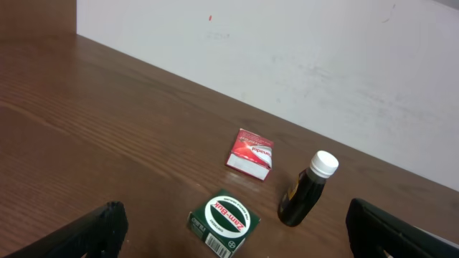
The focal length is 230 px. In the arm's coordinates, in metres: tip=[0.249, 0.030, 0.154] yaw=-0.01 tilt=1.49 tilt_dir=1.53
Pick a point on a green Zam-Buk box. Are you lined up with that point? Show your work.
Green Zam-Buk box: at (222, 221)
Where the gripper would land if lowered vertically: below the picture
Offset right in the picture ≈ 0.041 m
Offset up in the picture ≈ 0.103 m
Picture right, in the arm's axes = (cos(yaw), sin(yaw)) = (cos(-0.01), sin(-0.01)) = (1.000, -0.010)
Picture up, in the arm's axes = (-sin(yaw), cos(yaw)) = (0.010, 1.000)
Move = offset right × picture right + offset up × picture up = 0.041 × (1.000, -0.010) + 0.103 × (0.010, 1.000) = (0.042, 0.103) m
Goal = tip + move = (0.249, 0.030) + (0.042, 0.103) = (0.291, 0.133) m
Distance to move = √(0.042² + 0.103²) = 0.111 m
Lined up (within 0.02 m)? 0.111 ≥ 0.02, so no
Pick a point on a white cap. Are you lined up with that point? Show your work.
White cap: at (324, 161)
Where the gripper would land if lowered vertically: below the picture
Offset right in the picture ≈ 0.138 m
Offset up in the picture ≈ 0.153 m
Picture right, in the arm's axes = (cos(yaw), sin(yaw)) = (cos(-0.01), sin(-0.01)) = (1.000, -0.010)
Picture up, in the arm's axes = (-sin(yaw), cos(yaw)) = (0.010, 1.000)
Move = offset right × picture right + offset up × picture up = 0.138 × (1.000, -0.010) + 0.153 × (0.010, 1.000) = (0.140, 0.152) m
Goal = tip + move = (0.249, 0.030) + (0.140, 0.152) = (0.389, 0.182) m
Distance to move = √(0.140² + 0.152²) = 0.207 m
Lined up (within 0.02 m)? 0.207 ≥ 0.02, so no
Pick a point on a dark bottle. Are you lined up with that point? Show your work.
Dark bottle: at (302, 196)
Where the gripper would land if lowered vertically: below the picture
Offset right in the picture ≈ 0.138 m
Offset up in the picture ≈ 0.146 m
Picture right, in the arm's axes = (cos(yaw), sin(yaw)) = (cos(-0.01), sin(-0.01)) = (1.000, -0.010)
Picture up, in the arm's axes = (-sin(yaw), cos(yaw)) = (0.010, 1.000)
Move = offset right × picture right + offset up × picture up = 0.138 × (1.000, -0.010) + 0.146 × (0.010, 1.000) = (0.139, 0.145) m
Goal = tip + move = (0.249, 0.030) + (0.139, 0.145) = (0.388, 0.175) m
Distance to move = √(0.139² + 0.145²) = 0.201 m
Lined up (within 0.02 m)? 0.201 ≥ 0.02, so no
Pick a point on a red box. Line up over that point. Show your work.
Red box: at (251, 155)
Where the gripper would land if lowered vertically: below the picture
Offset right in the picture ≈ 0.082 m
Offset up in the picture ≈ 0.233 m
Picture right, in the arm's axes = (cos(yaw), sin(yaw)) = (cos(-0.01), sin(-0.01)) = (1.000, -0.010)
Picture up, in the arm's axes = (-sin(yaw), cos(yaw)) = (0.010, 1.000)
Move = offset right × picture right + offset up × picture up = 0.082 × (1.000, -0.010) + 0.233 × (0.010, 1.000) = (0.084, 0.232) m
Goal = tip + move = (0.249, 0.030) + (0.084, 0.232) = (0.333, 0.262) m
Distance to move = √(0.084² + 0.232²) = 0.247 m
Lined up to begin with (within 0.02 m)? 0.247 ≥ 0.02, so no
